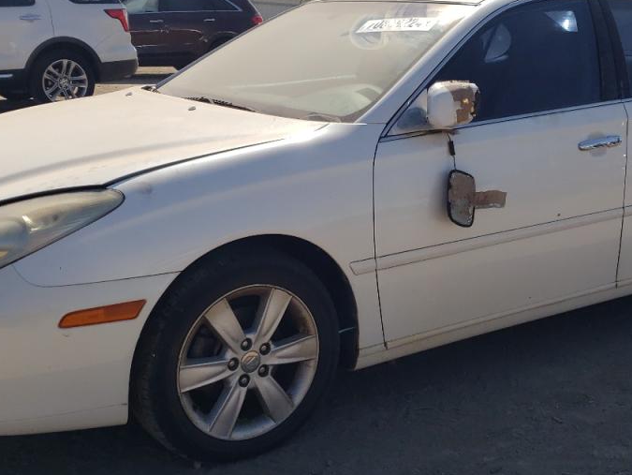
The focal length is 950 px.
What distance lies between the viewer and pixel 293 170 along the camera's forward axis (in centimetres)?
322

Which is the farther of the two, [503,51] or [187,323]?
[503,51]

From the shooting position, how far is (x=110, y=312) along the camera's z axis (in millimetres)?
2894

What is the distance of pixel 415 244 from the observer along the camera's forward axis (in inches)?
136

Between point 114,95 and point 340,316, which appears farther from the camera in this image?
point 114,95

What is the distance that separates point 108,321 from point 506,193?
5.27 ft

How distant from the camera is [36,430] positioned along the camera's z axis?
9.76 feet

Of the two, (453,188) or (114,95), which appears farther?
(114,95)

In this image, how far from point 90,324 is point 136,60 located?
31.1 ft

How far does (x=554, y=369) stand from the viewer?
162 inches

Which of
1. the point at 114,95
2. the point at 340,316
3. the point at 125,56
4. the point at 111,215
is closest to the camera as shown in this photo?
the point at 111,215

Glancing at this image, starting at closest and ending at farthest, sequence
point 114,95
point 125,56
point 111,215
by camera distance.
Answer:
point 111,215 → point 114,95 → point 125,56

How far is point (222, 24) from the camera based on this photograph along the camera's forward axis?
57.2 feet

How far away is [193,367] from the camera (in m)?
3.11

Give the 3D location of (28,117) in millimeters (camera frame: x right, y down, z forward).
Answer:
(-1213, -507, 4029)

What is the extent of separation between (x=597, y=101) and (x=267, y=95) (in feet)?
4.60

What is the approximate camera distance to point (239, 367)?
3.21 m

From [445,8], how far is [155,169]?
153cm

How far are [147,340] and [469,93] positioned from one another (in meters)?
1.43

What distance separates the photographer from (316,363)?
3.34 metres

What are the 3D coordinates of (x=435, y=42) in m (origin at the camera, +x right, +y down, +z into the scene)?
(0.47, -0.76, 3.70)

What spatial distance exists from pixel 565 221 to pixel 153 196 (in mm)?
1751

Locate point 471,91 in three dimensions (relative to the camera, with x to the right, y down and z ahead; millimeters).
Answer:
(562, -528, 3410)
